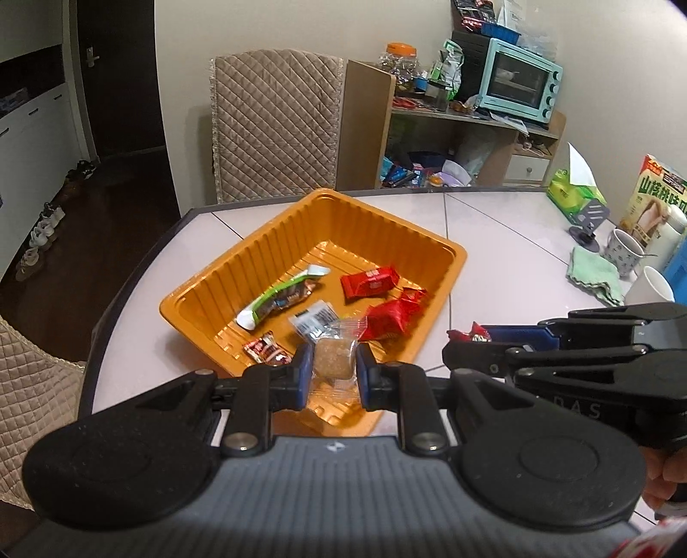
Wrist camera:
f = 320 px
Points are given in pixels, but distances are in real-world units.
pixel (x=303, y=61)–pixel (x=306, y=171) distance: 15.6 inches
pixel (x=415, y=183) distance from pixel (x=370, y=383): 47.3 inches
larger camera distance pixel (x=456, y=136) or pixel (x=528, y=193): pixel (x=456, y=136)
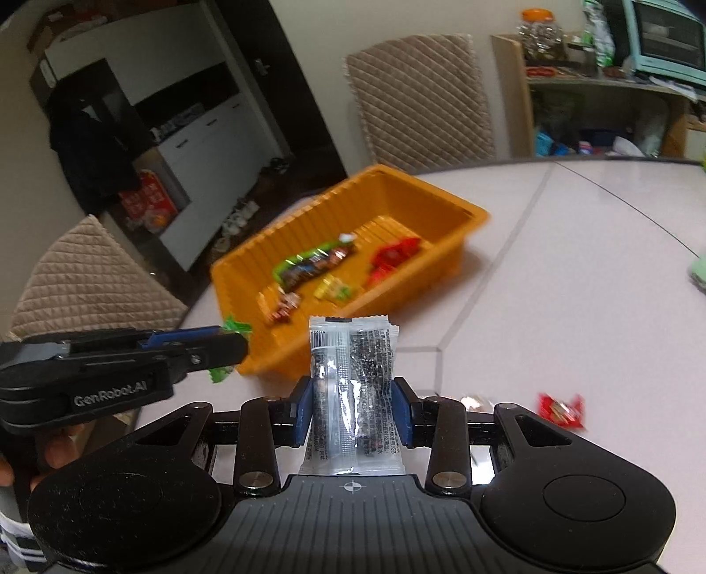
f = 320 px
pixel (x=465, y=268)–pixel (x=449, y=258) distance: 1.5 inches
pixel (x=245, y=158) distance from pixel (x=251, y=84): 30.3 inches
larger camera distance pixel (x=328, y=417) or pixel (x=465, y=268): pixel (x=465, y=268)
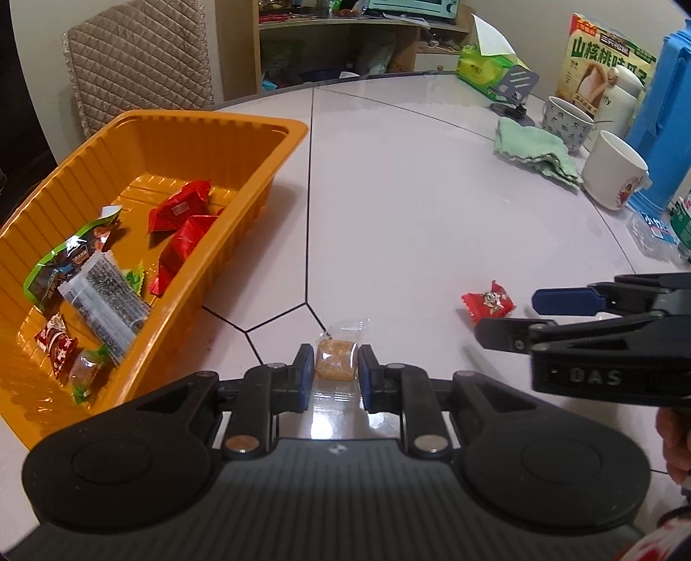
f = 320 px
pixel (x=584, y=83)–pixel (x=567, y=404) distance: 23.5 inches
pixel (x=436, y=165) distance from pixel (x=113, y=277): 12.6 inches
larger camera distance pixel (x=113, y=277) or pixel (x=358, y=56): pixel (x=358, y=56)
